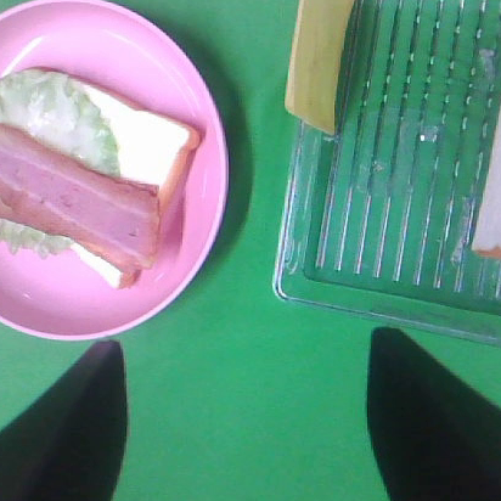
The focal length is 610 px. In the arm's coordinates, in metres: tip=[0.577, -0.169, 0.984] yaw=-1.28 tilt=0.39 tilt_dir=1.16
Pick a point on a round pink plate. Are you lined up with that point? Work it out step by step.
Round pink plate: at (94, 40)
Spot straight below the gripper: (351, 227)
Error right in the image ≈ -0.165 m
Error up in the image ≈ 0.112 m
Image right, in the arm's axes = (cos(yaw), sin(yaw)) = (cos(-1.28), sin(-1.28)) = (0.287, -0.958)
Image up, in the arm's axes = (-sin(yaw), cos(yaw)) = (0.958, 0.287)
Move = error right × image right + error up × image up = -0.165 × (0.287, -0.958) + 0.112 × (0.958, 0.287) = (0.060, 0.190) m
New position = tip + move = (0.577, -0.169) + (0.060, 0.190) = (0.637, 0.021) m
Distance to move = √(0.060² + 0.190²) = 0.199 m
Lined up (within 0.02 m)? 0.199 ≥ 0.02, so no
